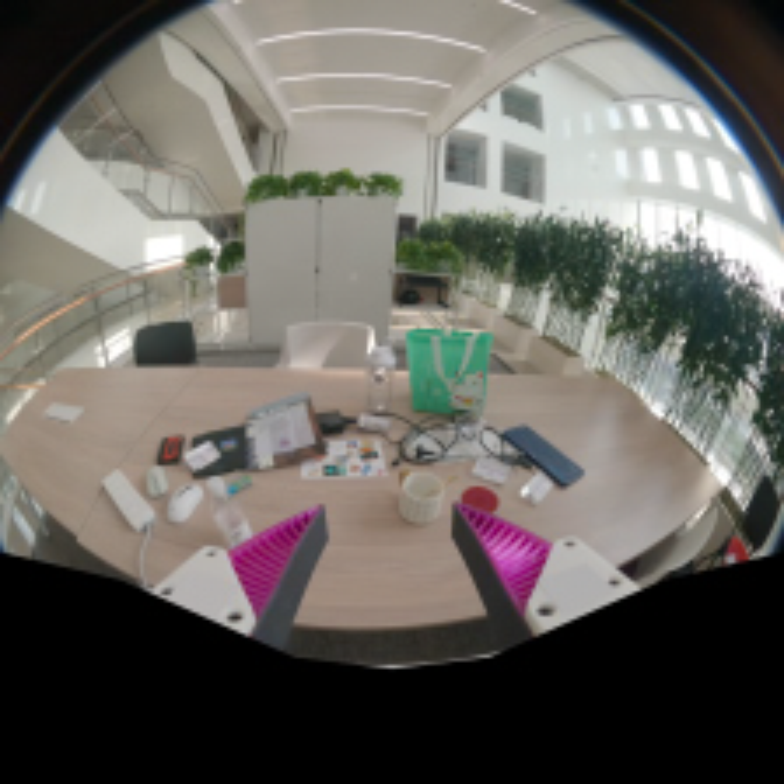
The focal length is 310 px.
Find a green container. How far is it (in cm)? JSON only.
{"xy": [446, 372], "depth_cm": 91.4}
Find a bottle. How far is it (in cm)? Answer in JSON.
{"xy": [225, 512], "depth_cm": 43.6}
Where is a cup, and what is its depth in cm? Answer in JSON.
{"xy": [421, 484], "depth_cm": 62.5}
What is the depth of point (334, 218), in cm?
263.6
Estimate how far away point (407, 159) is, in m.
6.476
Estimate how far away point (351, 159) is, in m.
6.325
